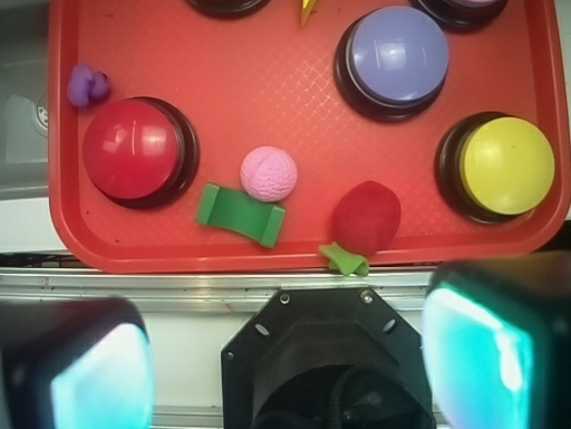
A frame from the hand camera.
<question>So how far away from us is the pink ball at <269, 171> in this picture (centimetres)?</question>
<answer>26.1 centimetres</answer>
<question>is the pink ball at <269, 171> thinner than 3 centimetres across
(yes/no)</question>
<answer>No</answer>
